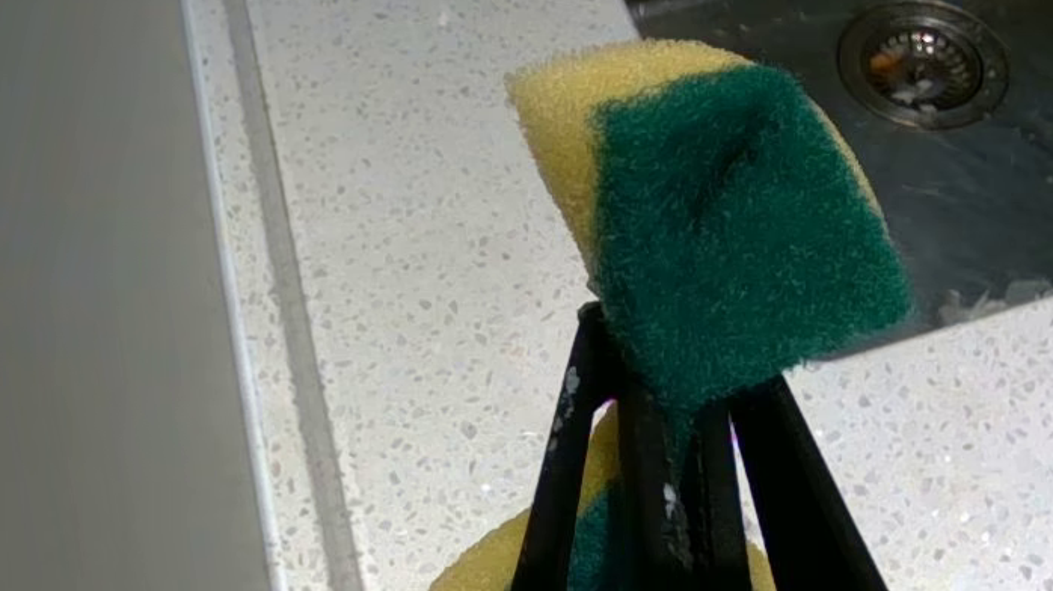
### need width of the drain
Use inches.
Probably around 4.6 inches.

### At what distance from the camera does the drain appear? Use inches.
27.4 inches.

